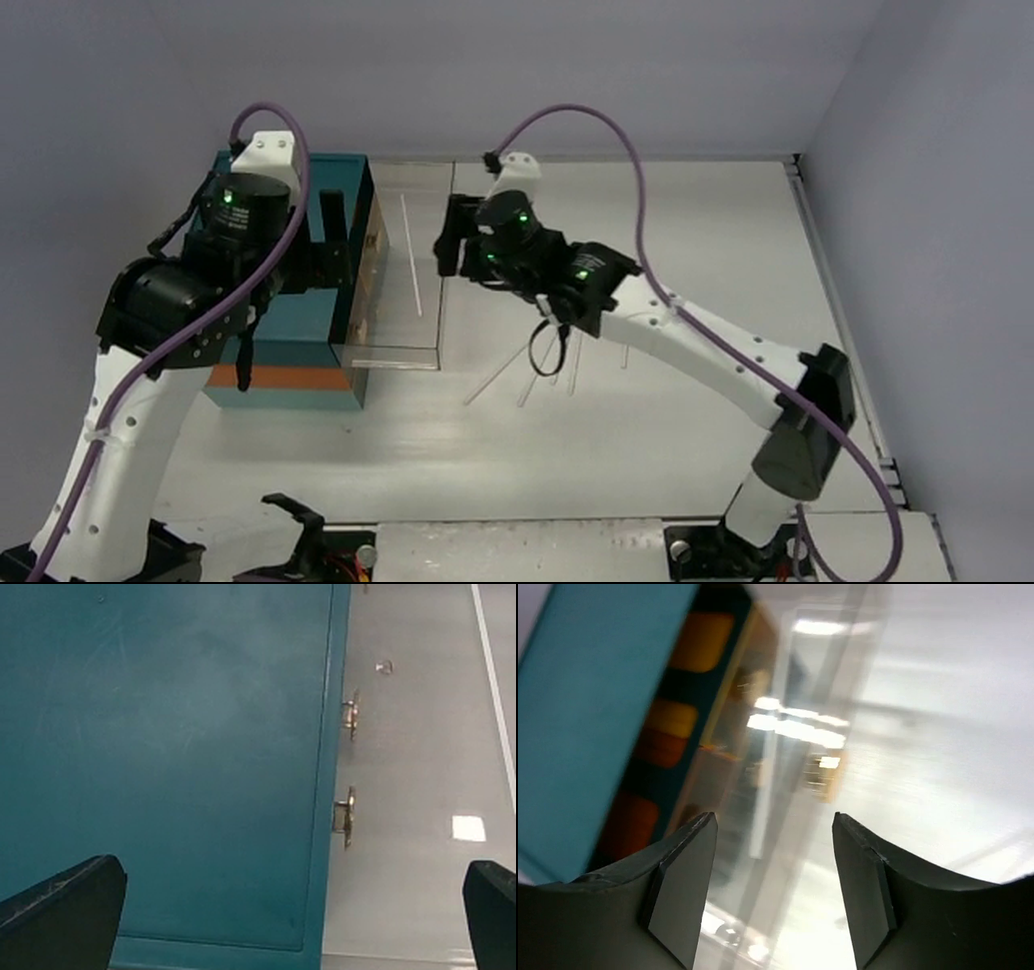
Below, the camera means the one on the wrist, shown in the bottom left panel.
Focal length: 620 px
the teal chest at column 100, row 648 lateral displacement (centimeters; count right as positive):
-9.3
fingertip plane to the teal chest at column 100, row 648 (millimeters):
149
